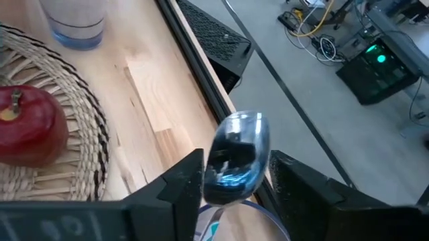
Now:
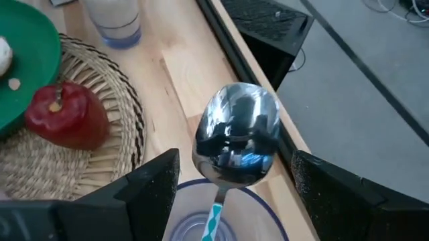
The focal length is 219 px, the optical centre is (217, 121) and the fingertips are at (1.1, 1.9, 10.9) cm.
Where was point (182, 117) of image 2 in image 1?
[150, 131]
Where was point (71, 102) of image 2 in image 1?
[32, 110]
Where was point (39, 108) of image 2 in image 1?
out of view
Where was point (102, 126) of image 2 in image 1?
[64, 138]
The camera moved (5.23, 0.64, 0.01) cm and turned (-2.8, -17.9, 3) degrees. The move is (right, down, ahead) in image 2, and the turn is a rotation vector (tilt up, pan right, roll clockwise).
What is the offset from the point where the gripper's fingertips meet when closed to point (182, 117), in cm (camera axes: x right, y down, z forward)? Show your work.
Same point in image 1: (150, 131)
Lens distortion: small
With the camera's turn undone = (150, 131) rotated by (2.8, 17.9, -3) degrees = (221, 122)
Shift in x = 221 - 182 = 39 px
Pixels from centre = 221 - 217 = 4 px
Depth = (focal length * move right - pixels from centre * move ahead) / shift = (219 * 5.23 - 4 * 0.01) / 39 = (1145.37 - 0.04) / 39 = 1145.33 / 39 = 29.4 cm
Right of the camera = (x - centre x) * depth / focal length = (182 - 217) * 29.4 / 219 = -4.7 cm
Down from the camera = (y - centre y) * depth / focal length = (117 - 121) * 29.4 / 219 = -0.5 cm
Offset = (right, down, depth) - fingertips = (-4.7, -0.5, 29.4) - (1.1, 1.9, 10.9) = (-5.8, -2.4, 18.5) cm
Between the fingers? no
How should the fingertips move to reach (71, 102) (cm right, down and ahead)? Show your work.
Same point in image 1: (32, 110)
Lens distortion: small
With the camera's turn undone = (32, 110) rotated by (2.8, 17.9, -3) degrees = (126, 108)
Shift in x = 126 - 71 = 55 px
Pixels from centre = 126 - 217 = -91 px
Depth = (focal length * move right - pixels from centre * move ahead) / shift = (219 * 5.23 - (-91) * 0.01) / 55 = (1145.37 - (-0.91)) / 55 = 1146.28 / 55 = 20.8 cm
Right of the camera ≈ -14.0 cm
Down from the camera ≈ -1.9 cm
Offset = (right, down, depth) - fingertips = (-14.0, -1.9, 20.8) - (1.1, 1.9, 10.9) = (-15.1, -3.8, 9.9) cm
Between the fingers? no
